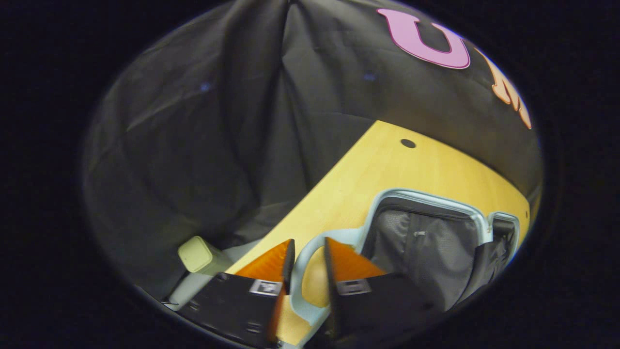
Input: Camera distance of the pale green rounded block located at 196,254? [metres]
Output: Approximately 0.527 metres.
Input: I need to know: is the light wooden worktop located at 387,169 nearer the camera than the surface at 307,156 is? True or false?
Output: True.
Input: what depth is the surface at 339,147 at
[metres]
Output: Roughly 0.722 metres from the viewpoint.
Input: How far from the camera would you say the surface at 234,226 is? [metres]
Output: About 0.727 metres from the camera.
